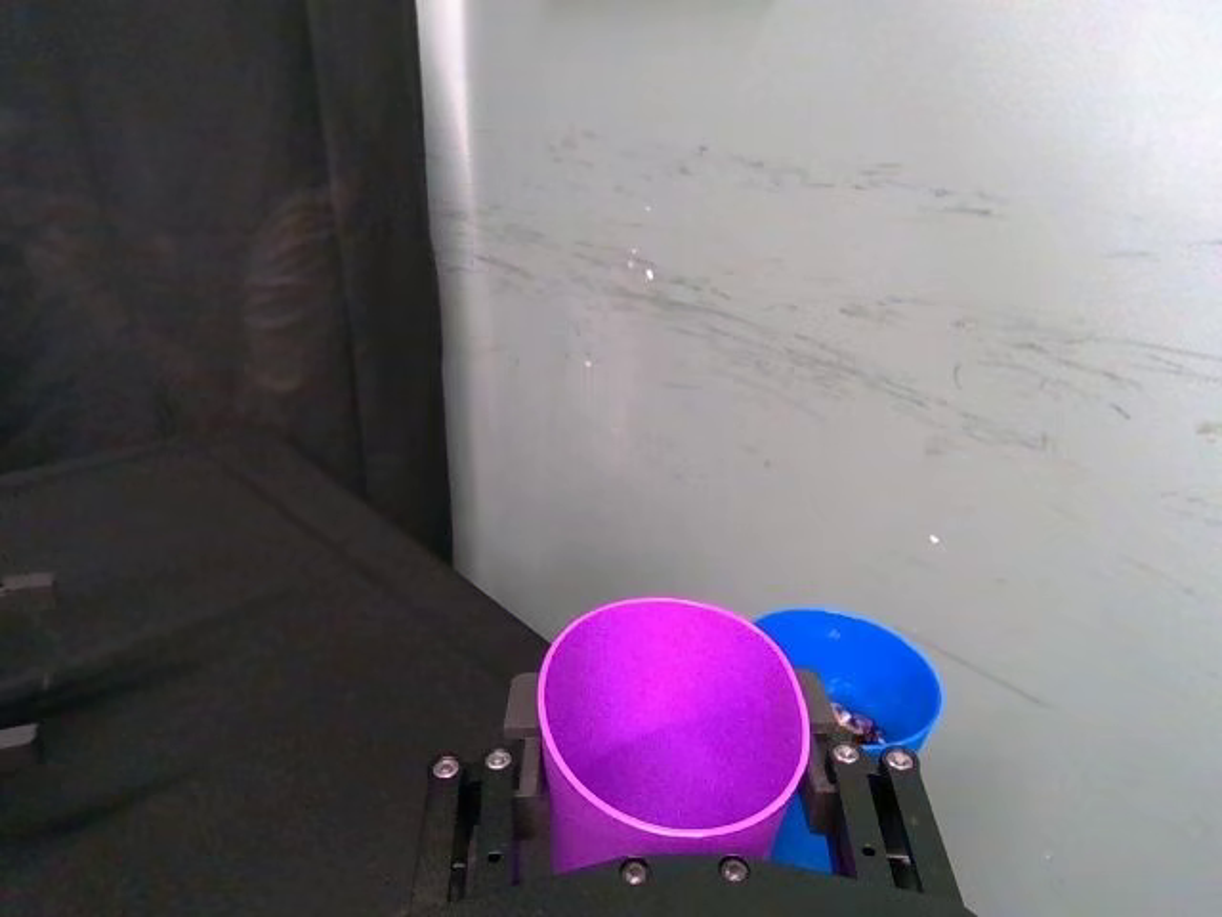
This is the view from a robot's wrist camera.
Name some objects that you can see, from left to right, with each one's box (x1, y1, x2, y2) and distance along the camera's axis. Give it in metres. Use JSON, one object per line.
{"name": "black cloth", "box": [0, 439, 544, 917], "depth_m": 0.456}
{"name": "black cloth", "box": [0, 0, 451, 556], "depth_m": 0.715}
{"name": "small shiny object", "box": [621, 860, 649, 886], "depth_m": 0.091}
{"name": "small shiny object", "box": [720, 856, 750, 885], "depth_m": 0.091}
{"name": "blue plastic cup", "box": [756, 609, 943, 873], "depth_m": 0.255}

